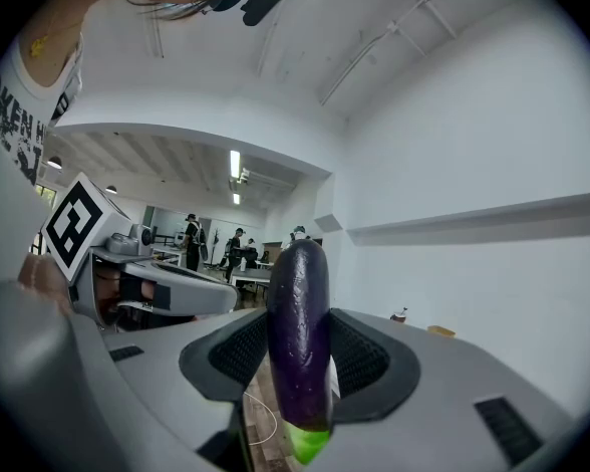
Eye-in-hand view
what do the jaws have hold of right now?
The gripper is holding a dark purple eggplant with a bright green end.
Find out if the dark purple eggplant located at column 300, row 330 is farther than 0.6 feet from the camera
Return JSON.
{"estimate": false}
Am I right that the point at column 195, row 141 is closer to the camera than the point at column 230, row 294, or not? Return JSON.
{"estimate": false}
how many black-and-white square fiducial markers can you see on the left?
There is one, on the white block.
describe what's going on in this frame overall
A wrist or hand-held gripper view inside a bright room with white walls and a white ceiling. A dark purple vegetable is held upright in the center, with a person close by on the left next to a second grey device carrying a black-and-white marker. Further back there are people in dark clothes near tables under ceiling lights.
